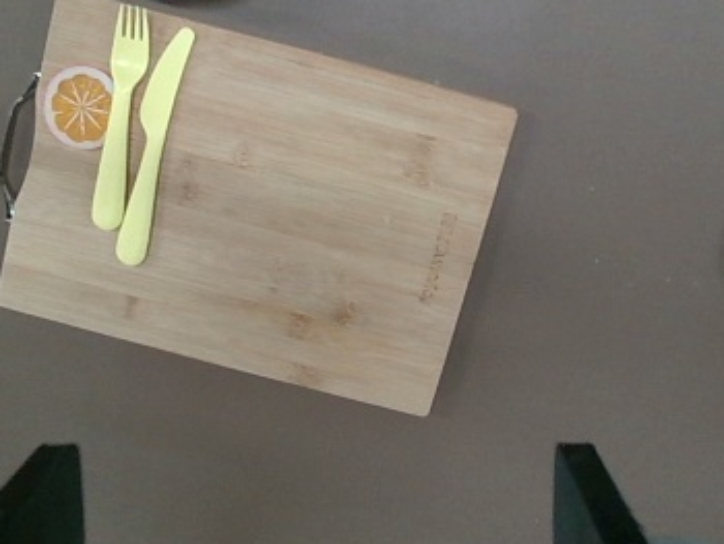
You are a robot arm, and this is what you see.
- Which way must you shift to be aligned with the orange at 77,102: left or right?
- left
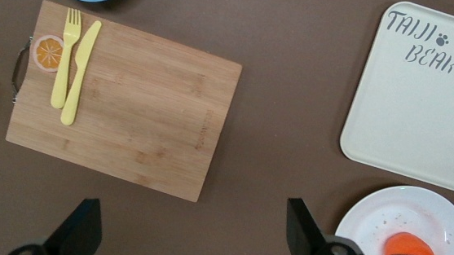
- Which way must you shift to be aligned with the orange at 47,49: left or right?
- left
